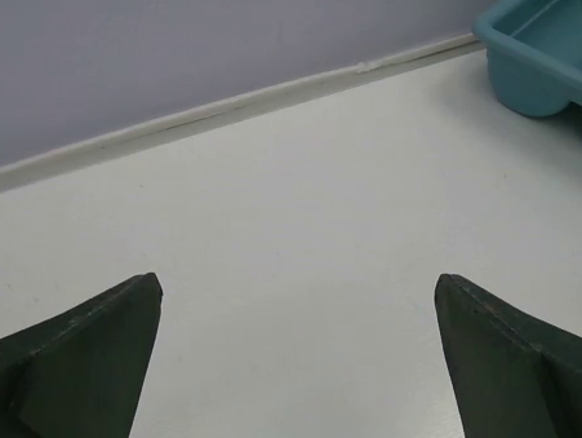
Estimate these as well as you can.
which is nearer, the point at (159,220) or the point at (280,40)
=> point at (159,220)
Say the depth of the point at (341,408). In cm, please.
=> 37.6
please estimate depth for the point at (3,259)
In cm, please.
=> 46.9
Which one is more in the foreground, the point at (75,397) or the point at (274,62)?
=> point at (75,397)
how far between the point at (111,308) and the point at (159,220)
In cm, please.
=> 38.3
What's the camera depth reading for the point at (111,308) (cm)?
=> 11.9
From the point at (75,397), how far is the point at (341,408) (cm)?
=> 30.6
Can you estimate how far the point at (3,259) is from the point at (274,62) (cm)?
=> 35.0
